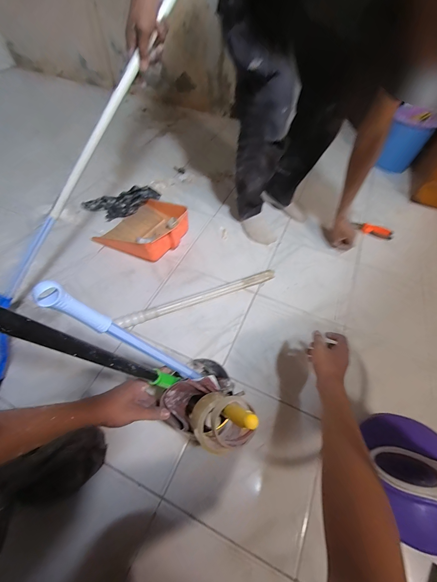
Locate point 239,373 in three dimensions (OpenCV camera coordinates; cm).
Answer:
(5.9, 23.2, 71.4)

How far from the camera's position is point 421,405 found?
26.41 inches

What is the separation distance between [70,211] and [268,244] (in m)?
0.877

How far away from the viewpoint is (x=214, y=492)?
0.576 metres

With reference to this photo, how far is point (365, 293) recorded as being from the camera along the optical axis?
0.912 meters

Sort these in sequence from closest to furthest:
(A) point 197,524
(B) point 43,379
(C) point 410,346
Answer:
1. (A) point 197,524
2. (B) point 43,379
3. (C) point 410,346

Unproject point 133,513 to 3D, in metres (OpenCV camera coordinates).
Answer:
(-0.184, 0.479, 0.545)

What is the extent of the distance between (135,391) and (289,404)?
405mm

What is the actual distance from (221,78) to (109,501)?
2020 millimetres

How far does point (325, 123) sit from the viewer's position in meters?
0.795

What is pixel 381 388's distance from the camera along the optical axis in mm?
690

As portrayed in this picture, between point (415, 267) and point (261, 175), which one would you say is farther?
point (415, 267)

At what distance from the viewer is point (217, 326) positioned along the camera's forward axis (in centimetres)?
79.6

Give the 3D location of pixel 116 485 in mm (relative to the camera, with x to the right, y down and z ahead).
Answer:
(-231, 440, 572)

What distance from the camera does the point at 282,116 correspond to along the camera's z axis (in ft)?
2.103

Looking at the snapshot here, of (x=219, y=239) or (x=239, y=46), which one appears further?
(x=219, y=239)

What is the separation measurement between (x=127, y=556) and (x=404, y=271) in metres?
1.188

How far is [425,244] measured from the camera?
3.432ft

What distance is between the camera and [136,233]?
3.377 feet

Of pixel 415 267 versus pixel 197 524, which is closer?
pixel 197 524

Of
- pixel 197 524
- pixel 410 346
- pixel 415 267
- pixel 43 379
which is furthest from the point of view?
pixel 415 267

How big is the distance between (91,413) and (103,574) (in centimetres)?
34.3

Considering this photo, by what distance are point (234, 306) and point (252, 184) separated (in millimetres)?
407
